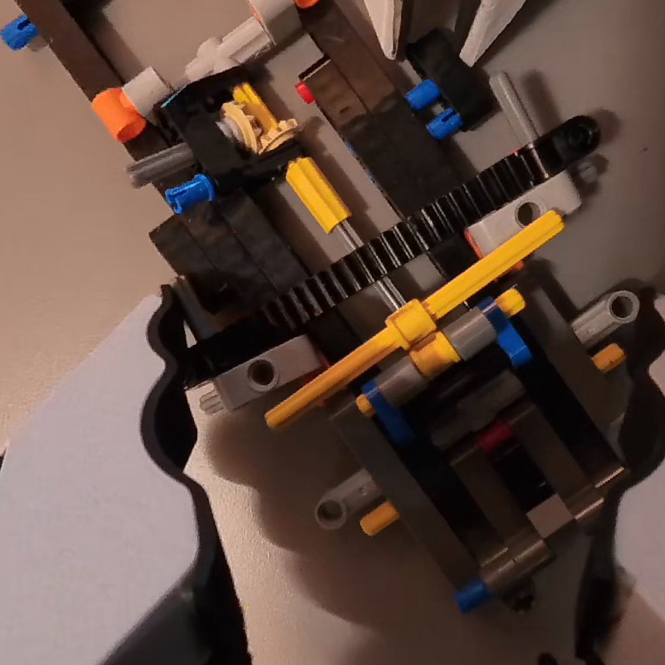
- From where the camera is, is point (342, 495) the more distant one compared to point (628, 537)? (Y/N)
- Y
- What's the distance to point (321, 5) from the camera position? I need it in m.
- 0.141 m
- I'm trying to tell which is farther from the camera, point (124, 648) or point (470, 322).
- point (470, 322)
- depth from camera for point (333, 538)
I need it in m.
- 0.153 m
- Depth of point (618, 639) from the viewer? I need it in m.
- 0.065 m
- how far apart point (342, 495) and point (470, 322)
I need it in m.
- 0.050 m
- Judging from the image, how far is point (333, 538) from point (124, 648)? I need it in m.
- 0.093 m
